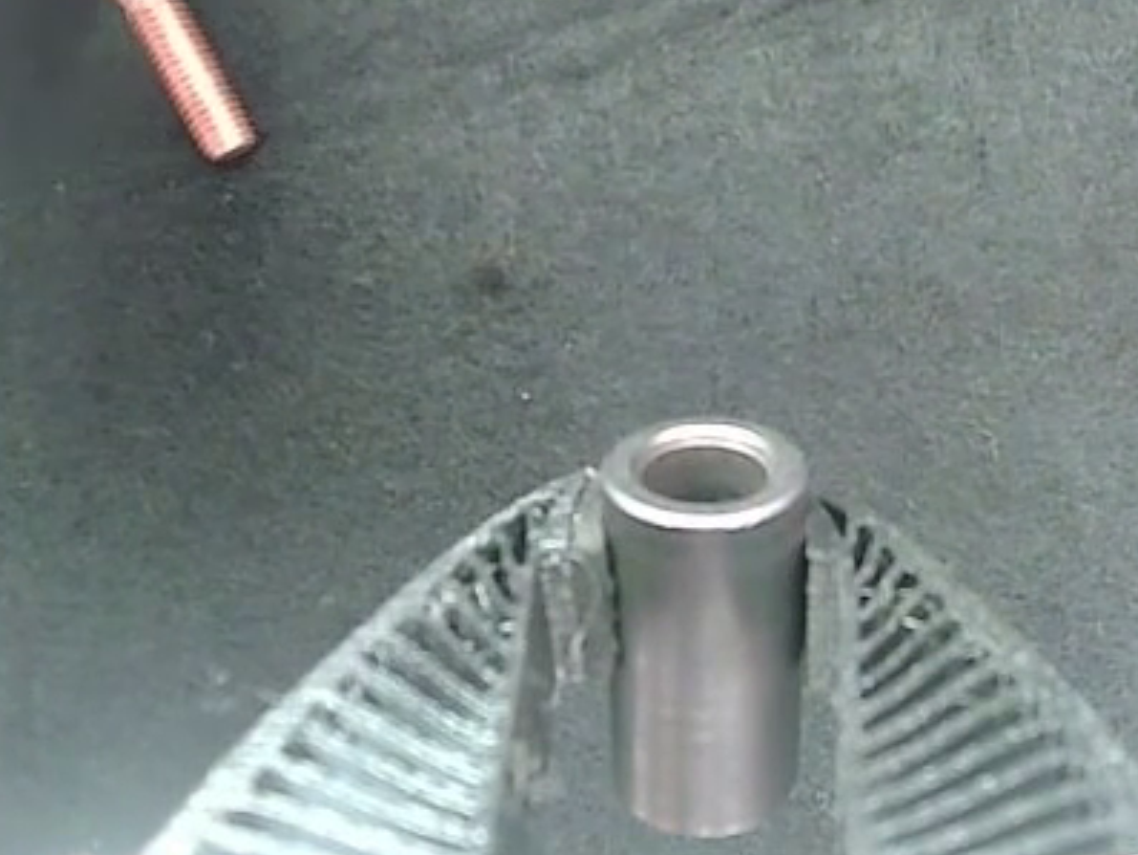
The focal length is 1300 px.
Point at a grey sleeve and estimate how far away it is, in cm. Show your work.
Location: (697, 632)
Endpoints: (705, 420), (705, 836)
Apparent span = 836 - 420 = 416 px
Real span ~ 4.1 cm
Depth = focal length * real span / apparent span = 1300 * 4.1 / 416 = 12.8 cm
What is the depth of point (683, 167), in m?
0.22
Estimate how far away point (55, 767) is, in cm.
22.7
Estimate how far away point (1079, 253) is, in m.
0.20
